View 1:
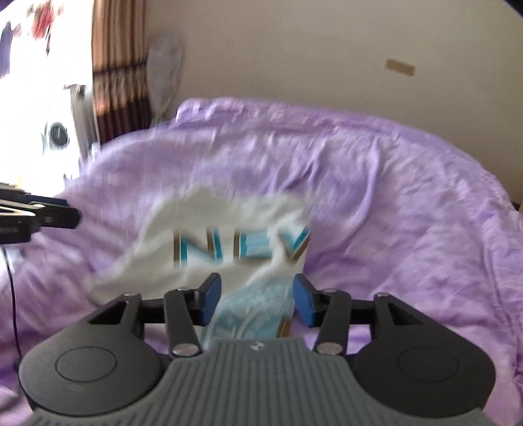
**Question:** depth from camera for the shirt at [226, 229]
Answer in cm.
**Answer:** 39.6

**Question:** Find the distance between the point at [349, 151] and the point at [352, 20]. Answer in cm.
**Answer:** 155.9

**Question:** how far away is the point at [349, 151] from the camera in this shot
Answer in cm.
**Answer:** 74.4

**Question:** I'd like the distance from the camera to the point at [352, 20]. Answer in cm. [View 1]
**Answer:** 134.6

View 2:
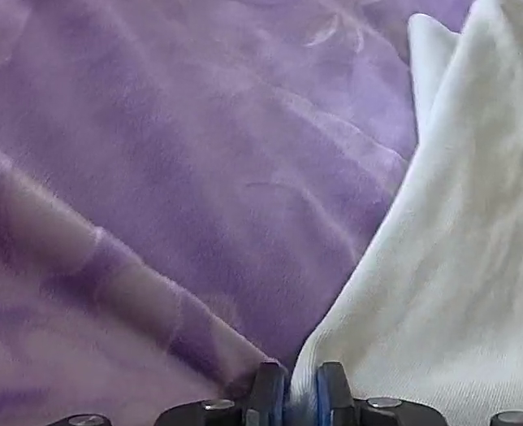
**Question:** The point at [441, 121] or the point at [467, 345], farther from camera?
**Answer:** point at [441, 121]

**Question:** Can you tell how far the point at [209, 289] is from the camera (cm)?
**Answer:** 15.0

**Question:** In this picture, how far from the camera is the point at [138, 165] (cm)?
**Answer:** 16.2

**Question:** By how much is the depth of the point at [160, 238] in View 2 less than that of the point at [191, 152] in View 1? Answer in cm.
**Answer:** 51.6

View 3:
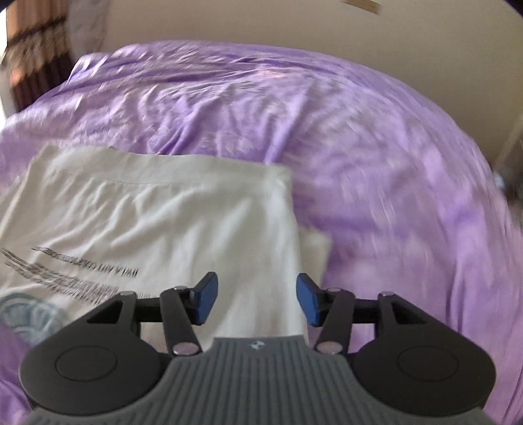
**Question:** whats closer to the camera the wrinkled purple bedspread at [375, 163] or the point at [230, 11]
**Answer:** wrinkled purple bedspread at [375, 163]

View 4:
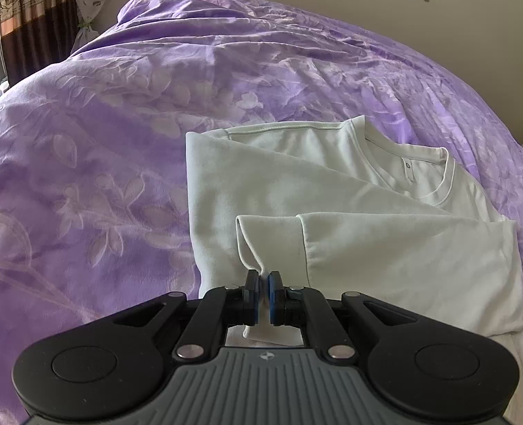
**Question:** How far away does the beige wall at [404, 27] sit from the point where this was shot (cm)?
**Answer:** 120.5

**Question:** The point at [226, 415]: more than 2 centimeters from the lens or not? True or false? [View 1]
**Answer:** True

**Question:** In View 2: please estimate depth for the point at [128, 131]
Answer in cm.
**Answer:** 16.9

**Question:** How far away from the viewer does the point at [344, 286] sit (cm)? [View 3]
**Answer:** 25.1

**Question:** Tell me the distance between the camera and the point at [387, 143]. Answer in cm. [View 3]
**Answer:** 43.1

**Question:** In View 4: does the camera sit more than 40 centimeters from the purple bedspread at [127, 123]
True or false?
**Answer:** False

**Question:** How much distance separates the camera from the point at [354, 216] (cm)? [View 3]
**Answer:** 31.6

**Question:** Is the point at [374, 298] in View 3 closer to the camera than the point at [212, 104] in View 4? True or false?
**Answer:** True

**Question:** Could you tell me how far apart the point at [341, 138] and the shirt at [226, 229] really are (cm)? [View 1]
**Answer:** 68.7

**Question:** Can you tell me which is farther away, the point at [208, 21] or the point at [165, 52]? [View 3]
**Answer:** point at [208, 21]

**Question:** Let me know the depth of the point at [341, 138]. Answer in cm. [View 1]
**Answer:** 86.9

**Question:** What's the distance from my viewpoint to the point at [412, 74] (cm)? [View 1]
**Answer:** 145.0

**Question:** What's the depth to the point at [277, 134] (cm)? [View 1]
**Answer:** 82.6

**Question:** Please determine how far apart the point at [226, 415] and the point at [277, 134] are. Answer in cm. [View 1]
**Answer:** 86.2

